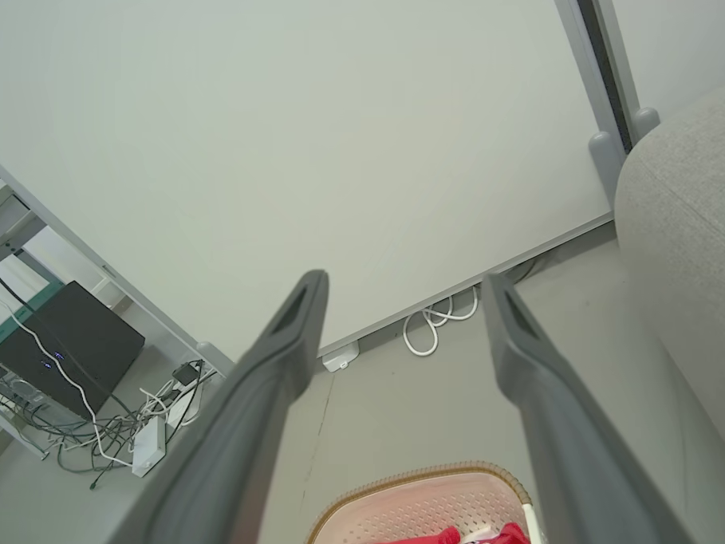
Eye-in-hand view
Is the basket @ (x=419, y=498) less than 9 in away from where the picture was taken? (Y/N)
N
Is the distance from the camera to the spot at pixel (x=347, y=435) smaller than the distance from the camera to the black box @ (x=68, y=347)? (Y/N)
Y
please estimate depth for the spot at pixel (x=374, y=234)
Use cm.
78.0
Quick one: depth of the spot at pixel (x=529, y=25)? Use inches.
21.7
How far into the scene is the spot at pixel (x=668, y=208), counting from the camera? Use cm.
30.7
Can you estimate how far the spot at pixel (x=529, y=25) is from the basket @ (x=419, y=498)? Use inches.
27.0
